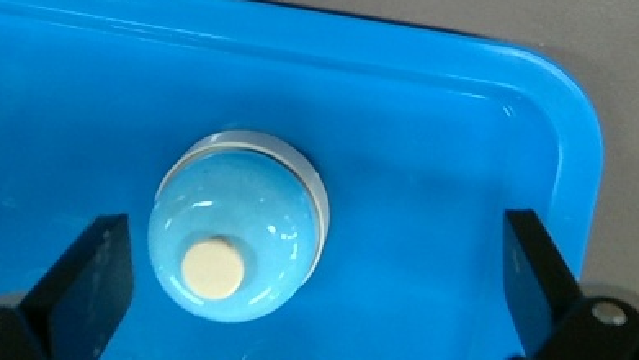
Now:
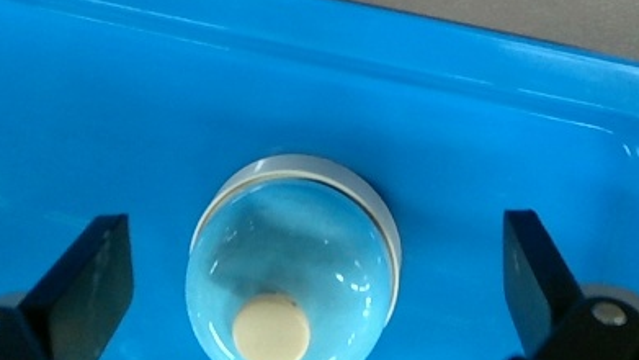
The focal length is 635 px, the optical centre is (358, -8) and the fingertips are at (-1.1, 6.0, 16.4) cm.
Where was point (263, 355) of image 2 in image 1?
[207, 287]
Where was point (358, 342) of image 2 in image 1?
[289, 277]
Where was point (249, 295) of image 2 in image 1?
[196, 242]
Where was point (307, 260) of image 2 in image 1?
[243, 214]
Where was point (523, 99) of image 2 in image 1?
[424, 77]
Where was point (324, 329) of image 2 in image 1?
[256, 267]
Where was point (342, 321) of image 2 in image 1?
[272, 261]
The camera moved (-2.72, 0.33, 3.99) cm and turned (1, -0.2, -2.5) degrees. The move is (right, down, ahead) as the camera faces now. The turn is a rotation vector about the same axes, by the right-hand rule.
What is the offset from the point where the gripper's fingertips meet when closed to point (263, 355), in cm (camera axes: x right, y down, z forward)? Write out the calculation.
Same point in image 1: (207, 287)
Lens distortion: small
Without the rotation = (207, 287) rotated by (-1, 0.2, 2.5) degrees = (195, 293)
Parallax in x = 195 - 263 = -68 px
Pixels from centre = 195 - 358 = -163 px
Depth = (focal length * move right - pixels from centre * move ahead) / parallax = (635 * (-2.72) - (-163) * 3.99) / (-68) = (-1727.2 - (-650.37)) / (-68) = -1076.83 / (-68) = 15.8 cm
Right of the camera = (x - centre x) * depth / focal length = (263 - 358) * 15.8 / 635 = -2.4 cm
Down from the camera = (y - centre y) * depth / focal length = (355 - (-8)) * 15.8 / 635 = 9.0 cm
Offset = (right, down, depth) - fingertips = (-2.4, 9.0, 15.8) - (-1.1, 6.0, 16.4) = (-1.3, 3.0, -0.6) cm
If I closed now, would that point be between the fingertips? no
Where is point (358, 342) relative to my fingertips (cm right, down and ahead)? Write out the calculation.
Same point in image 1: (289, 277)
Lens distortion: small
Without the rotation = (289, 277) rotated by (-1, 0.2, 2.5) degrees = (278, 287)
Parallax in x = 278 - 358 = -80 px
Pixels from centre = 278 - 358 = -80 px
Depth = (focal length * move right - pixels from centre * move ahead) / parallax = (635 * (-2.72) - (-80) * 3.99) / (-80) = (-1727.2 - (-319.2)) / (-80) = -1408 / (-80) = 17.6 cm
Right of the camera = (x - centre x) * depth / focal length = (358 - 358) * 17.6 / 635 = 0.0 cm
Down from the camera = (y - centre y) * depth / focal length = (342 - (-8)) * 17.6 / 635 = 9.7 cm
Offset = (right, down, depth) - fingertips = (0.0, 9.7, 17.6) - (-1.1, 6.0, 16.4) = (1.1, 3.7, 1.2) cm
If I closed now, would that point be between the fingertips? no
